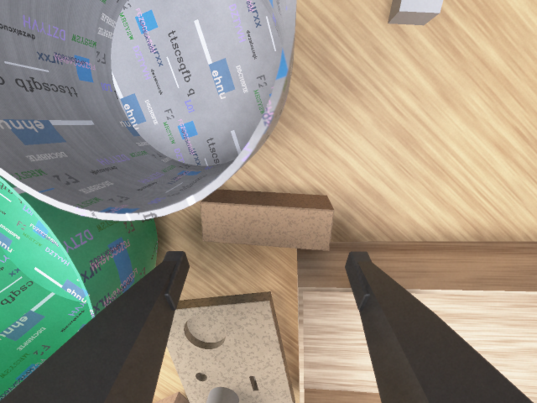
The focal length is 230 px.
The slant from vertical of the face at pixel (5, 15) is 1 degree.
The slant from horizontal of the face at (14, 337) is 82 degrees.
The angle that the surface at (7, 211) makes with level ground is 0 degrees.
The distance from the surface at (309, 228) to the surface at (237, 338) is 0.13 m.
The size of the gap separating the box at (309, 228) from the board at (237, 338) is 0.06 m.
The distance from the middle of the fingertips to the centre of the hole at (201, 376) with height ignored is 0.17 m.
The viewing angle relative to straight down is 19 degrees.
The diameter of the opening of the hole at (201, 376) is 0.01 m.
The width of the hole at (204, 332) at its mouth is 0.04 m.
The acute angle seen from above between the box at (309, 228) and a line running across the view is 2 degrees.
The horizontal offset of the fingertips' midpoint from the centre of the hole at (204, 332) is 0.12 m.
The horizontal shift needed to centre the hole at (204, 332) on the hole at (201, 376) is 0.05 m.
